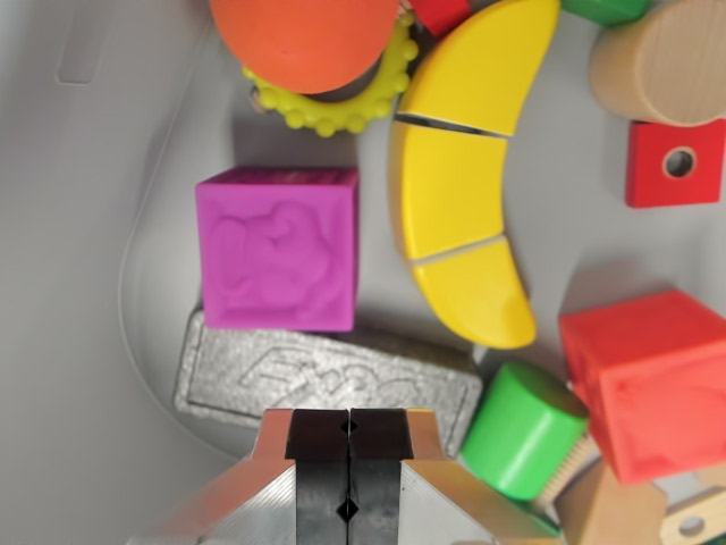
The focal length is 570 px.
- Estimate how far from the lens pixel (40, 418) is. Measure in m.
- It's roughly 0.20 metres from the lens.
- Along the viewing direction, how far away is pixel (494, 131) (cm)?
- Roughly 21 centimetres.
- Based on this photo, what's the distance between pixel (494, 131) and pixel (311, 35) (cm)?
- ~8 centimetres
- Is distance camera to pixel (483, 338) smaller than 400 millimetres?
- yes
